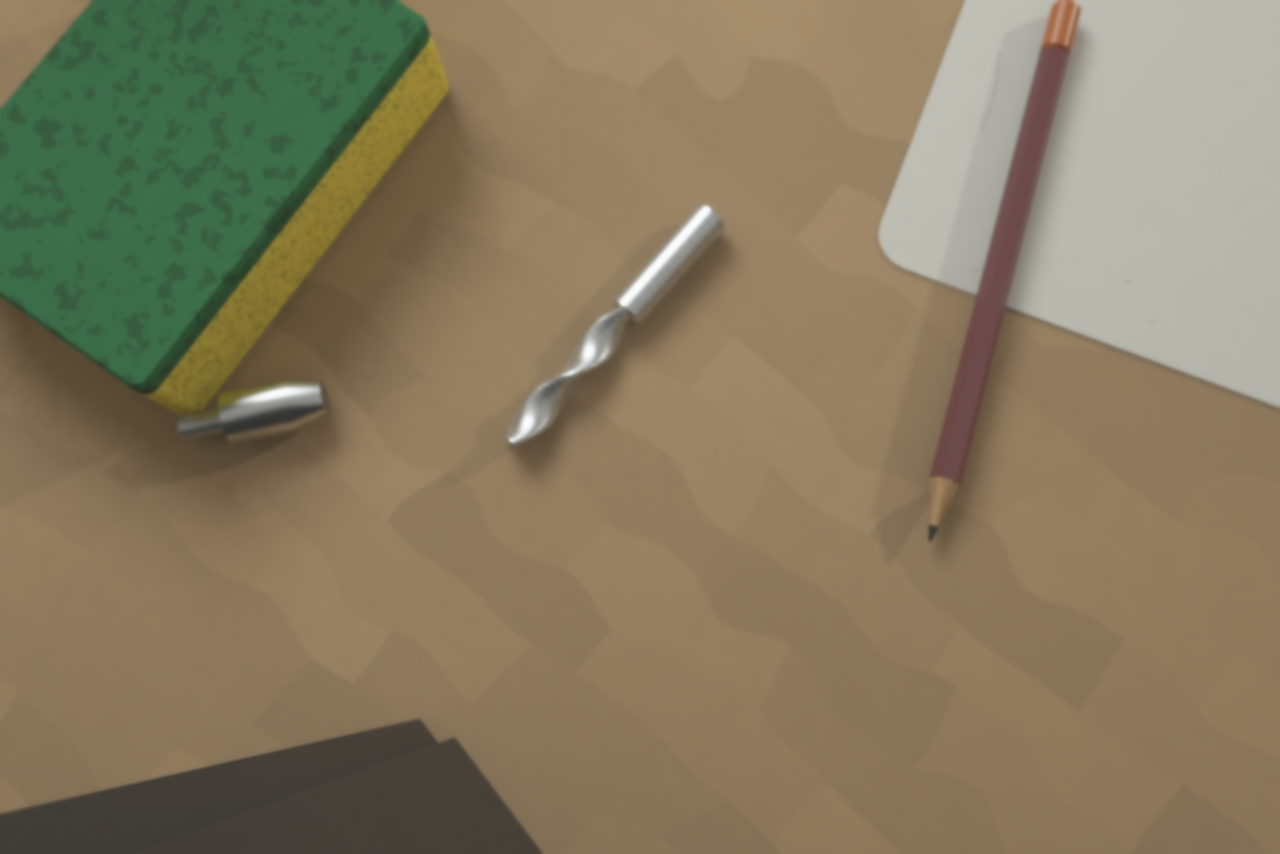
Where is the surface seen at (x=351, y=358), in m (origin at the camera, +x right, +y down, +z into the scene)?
(-0.066, -0.016, 0.268)

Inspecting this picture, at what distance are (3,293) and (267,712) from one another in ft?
0.34

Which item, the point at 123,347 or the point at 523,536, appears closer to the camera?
the point at 123,347

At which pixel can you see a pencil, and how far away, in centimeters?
(1001,260), 26.4 centimeters

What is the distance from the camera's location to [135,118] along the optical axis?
248 millimetres

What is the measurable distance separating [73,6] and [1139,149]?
260mm

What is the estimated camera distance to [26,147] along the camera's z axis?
247 mm

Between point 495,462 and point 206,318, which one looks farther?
point 495,462

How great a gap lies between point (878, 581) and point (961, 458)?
0.107 feet

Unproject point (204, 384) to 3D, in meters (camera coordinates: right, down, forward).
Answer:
(-0.096, -0.009, 0.257)

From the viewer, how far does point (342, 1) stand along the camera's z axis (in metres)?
0.25

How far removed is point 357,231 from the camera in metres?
0.27

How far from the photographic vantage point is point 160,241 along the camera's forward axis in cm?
24.2

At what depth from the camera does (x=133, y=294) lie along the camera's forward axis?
24.0 cm

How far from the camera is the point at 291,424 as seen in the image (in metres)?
0.26

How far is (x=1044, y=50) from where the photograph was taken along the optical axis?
27.6 centimetres

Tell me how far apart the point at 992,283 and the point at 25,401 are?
8.73 inches
